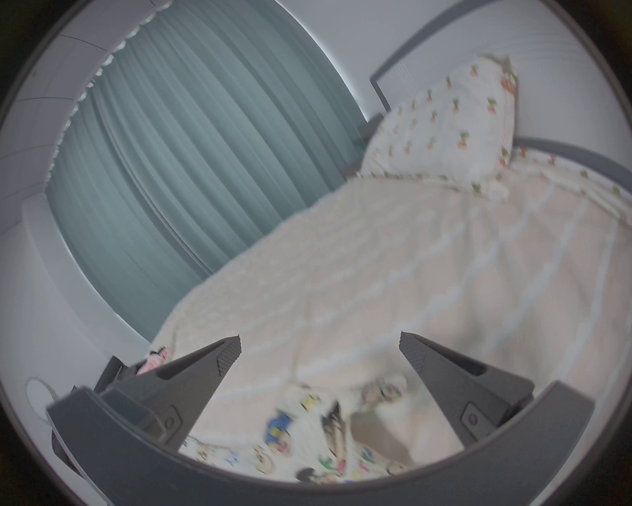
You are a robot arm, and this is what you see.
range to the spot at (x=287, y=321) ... 30.3 cm
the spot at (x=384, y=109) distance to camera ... 75.0 cm
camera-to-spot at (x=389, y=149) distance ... 54.9 cm
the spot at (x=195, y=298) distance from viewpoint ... 85.9 cm
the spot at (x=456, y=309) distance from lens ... 15.0 cm
